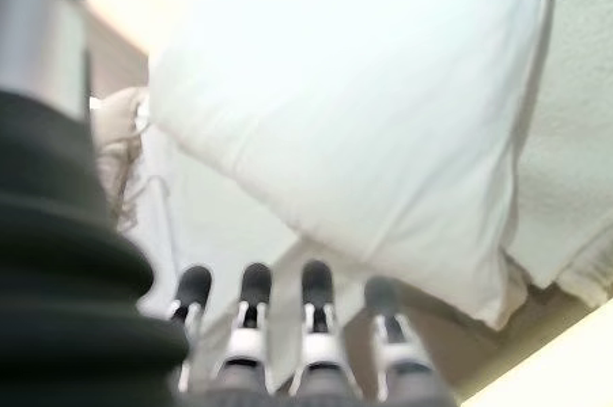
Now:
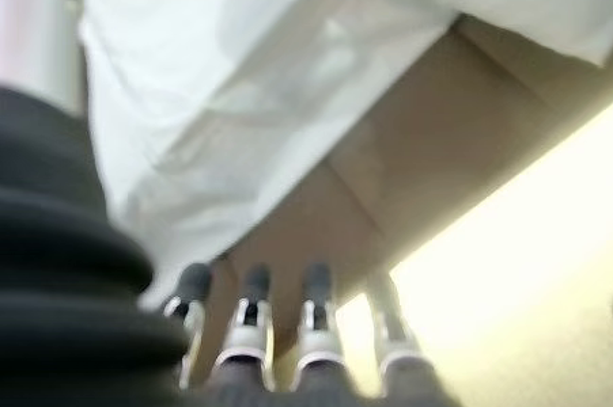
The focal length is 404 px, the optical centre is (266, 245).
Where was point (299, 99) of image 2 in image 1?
[283, 317]
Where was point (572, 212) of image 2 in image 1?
out of view
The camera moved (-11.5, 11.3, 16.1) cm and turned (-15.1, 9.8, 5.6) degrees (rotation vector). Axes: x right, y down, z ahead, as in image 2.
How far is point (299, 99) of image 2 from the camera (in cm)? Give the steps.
Same point in image 1: (283, 317)
Lens distortion: small
Corrected for the turn = (283, 317) rotated by (15.1, -9.8, -5.6) degrees = (215, 211)
Parallax in y = 211 − 99 = 112 px
Pixels from centre = 211 − 245 = -34 px
Depth = (focal length × move down − pixels from centre × move ahead) / parallax = (404 × 11.3 − (-34) × 16.1) / 112 = (4565.2 − (-547.4)) / 112 = 5112.6 / 112 = 45.6 cm
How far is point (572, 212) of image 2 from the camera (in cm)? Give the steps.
Same point in image 1: out of view, so can't triangulate
Estimated depth ≈ 47.6 cm
